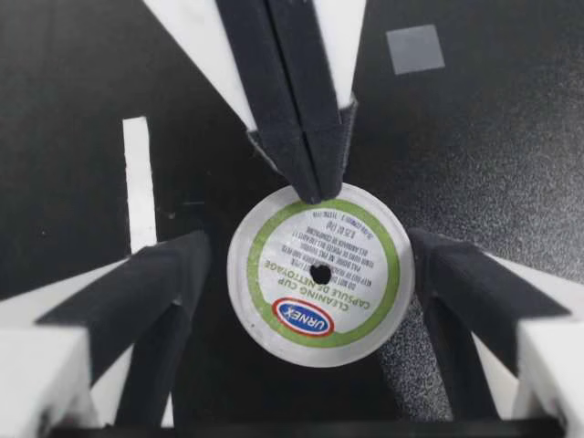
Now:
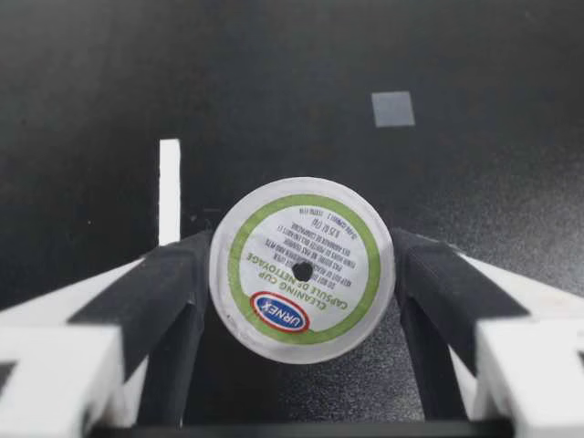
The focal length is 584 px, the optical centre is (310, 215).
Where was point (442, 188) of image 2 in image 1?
[486, 146]
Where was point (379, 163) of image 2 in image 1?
[402, 122]
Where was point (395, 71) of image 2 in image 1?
[413, 0]
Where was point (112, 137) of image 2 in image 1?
[64, 122]
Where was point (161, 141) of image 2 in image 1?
[125, 121]
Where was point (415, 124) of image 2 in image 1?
[445, 66]
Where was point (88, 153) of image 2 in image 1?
[36, 145]
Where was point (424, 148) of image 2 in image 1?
[459, 96]
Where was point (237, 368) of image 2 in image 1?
[240, 404]
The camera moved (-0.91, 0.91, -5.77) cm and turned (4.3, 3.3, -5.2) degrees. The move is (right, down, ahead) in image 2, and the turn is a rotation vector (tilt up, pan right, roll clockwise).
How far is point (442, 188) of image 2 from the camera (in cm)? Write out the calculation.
Same point in image 1: (486, 146)
Lens distortion: small
Without the rotation = (486, 146) rotated by (-4.3, -3.3, 5.2) degrees = (453, 205)
Shift in y = 205 - 188 = 17 px
Pixels from centre = 205 - 215 = -10 px
Depth = (focal length × move down - pixels from centre × move ahead) / shift = (584 × 0.91 - (-10) × (-5.77)) / 17 = (531.44 - 57.7) / 17 = 473.74 / 17 = 27.9 cm
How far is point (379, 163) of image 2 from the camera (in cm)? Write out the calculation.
Same point in image 1: (402, 122)
Lens distortion: small
Without the rotation = (402, 122) rotated by (-4.3, -3.3, 5.2) degrees = (373, 174)
Shift in y = 174 - 163 = 11 px
Pixels from centre = 174 - 215 = -41 px
Depth = (focal length × move down - pixels from centre × move ahead) / shift = (584 × 0.91 - (-41) × (-5.77)) / 11 = (531.44 - 236.57) / 11 = 294.87 / 11 = 26.8 cm
